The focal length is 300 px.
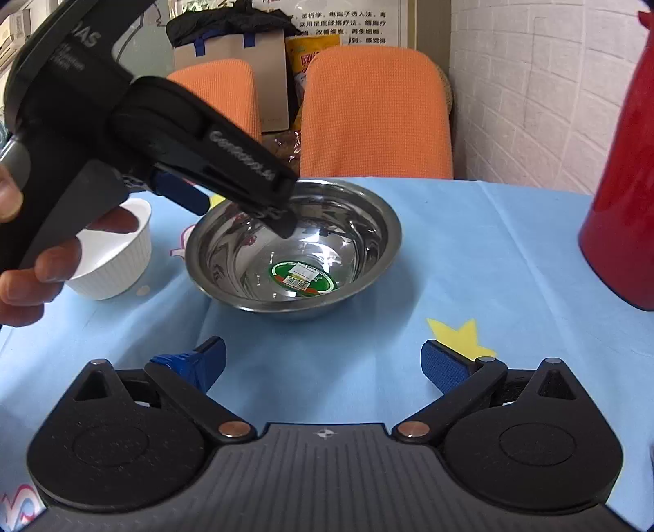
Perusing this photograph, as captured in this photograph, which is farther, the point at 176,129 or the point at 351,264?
the point at 351,264

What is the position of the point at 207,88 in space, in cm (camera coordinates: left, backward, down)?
(30.2, -63.8, -44.9)

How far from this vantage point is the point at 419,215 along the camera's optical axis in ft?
0.91

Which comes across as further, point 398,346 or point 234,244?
point 234,244

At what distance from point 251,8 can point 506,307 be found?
115.4cm

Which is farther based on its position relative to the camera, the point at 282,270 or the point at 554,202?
the point at 554,202

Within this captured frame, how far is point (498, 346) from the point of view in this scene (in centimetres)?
16.9

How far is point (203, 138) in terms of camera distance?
99 millimetres

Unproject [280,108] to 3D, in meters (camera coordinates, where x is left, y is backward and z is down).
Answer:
(0.153, -0.915, -0.521)

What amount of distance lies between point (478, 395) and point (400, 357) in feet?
0.35

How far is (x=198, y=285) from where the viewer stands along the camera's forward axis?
16.3cm

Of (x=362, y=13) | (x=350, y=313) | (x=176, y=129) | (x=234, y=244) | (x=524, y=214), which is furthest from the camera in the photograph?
(x=362, y=13)

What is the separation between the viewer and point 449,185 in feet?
1.05

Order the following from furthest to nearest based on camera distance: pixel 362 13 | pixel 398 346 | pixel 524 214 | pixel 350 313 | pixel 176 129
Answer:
pixel 362 13, pixel 524 214, pixel 350 313, pixel 398 346, pixel 176 129

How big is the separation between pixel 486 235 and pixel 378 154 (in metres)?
0.52

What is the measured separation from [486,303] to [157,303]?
24.6cm

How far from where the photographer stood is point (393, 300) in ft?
0.67

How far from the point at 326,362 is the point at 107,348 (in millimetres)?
164

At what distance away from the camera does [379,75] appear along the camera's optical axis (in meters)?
0.63

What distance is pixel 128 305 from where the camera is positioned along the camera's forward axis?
0.21 m

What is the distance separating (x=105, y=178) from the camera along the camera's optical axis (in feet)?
0.30

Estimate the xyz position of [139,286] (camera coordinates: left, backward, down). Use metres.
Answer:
(0.160, -0.227, 0.018)

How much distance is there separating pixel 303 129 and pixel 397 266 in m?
0.58
